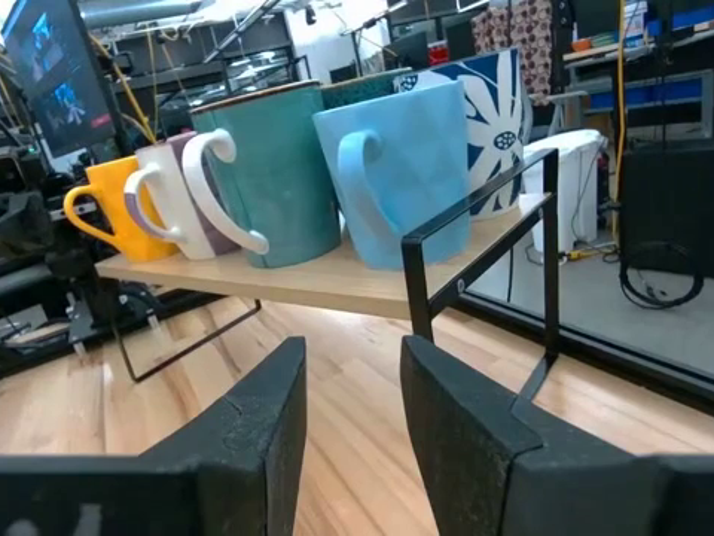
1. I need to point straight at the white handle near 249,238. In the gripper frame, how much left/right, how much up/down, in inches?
2.2 in to the left, 1.6 in down.
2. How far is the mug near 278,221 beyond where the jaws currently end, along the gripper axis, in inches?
9.1 in.
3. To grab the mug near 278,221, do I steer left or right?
Left.
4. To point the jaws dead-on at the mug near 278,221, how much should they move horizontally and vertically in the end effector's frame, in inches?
1.4 in to the left, 1.2 in down.
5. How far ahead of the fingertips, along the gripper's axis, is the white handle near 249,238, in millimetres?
224 mm.
